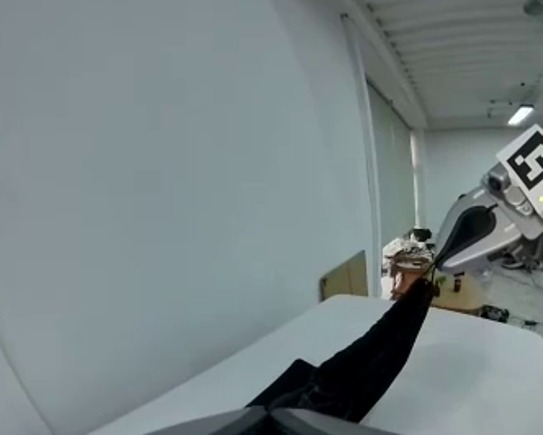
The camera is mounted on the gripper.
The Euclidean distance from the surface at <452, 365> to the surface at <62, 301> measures 76.1 cm.
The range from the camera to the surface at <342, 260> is 130.8 cm.
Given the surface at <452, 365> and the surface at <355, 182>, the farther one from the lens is the surface at <355, 182>.
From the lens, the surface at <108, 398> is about 36.9 cm away.
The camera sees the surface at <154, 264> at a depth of 52.0 cm.
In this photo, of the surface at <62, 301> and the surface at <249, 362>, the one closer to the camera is the surface at <62, 301>.
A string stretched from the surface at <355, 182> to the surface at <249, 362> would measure 130.0 cm.
